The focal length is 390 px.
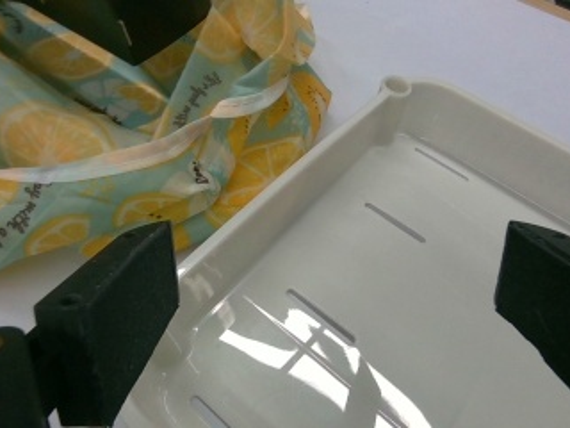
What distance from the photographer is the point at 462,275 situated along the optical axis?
173mm

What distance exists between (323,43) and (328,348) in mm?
213

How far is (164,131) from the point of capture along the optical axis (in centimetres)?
16.5

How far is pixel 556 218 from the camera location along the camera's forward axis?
0.198 meters

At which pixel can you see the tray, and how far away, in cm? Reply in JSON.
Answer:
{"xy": [301, 191], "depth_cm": 17.5}

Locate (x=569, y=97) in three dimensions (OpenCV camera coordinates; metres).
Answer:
(0.202, -0.083, 0.263)

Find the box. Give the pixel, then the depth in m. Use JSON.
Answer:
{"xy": [141, 22], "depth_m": 0.179}

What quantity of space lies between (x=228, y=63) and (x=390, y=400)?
16.1cm

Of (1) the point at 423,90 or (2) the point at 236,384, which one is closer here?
(2) the point at 236,384

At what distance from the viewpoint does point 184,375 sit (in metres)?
0.142

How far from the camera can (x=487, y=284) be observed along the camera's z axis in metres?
0.172

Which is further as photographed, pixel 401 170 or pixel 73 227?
pixel 401 170

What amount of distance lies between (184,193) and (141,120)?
61 millimetres

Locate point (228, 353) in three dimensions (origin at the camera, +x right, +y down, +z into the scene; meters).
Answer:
(-0.021, 0.053, 0.147)

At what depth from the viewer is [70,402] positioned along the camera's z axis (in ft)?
0.210

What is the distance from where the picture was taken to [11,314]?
6.03 inches

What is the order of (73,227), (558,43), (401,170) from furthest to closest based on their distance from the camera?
(558,43), (401,170), (73,227)

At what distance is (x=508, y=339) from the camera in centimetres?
15.8

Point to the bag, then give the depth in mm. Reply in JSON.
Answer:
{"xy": [61, 134], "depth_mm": 166}

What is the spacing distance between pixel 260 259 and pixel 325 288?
3.0 cm
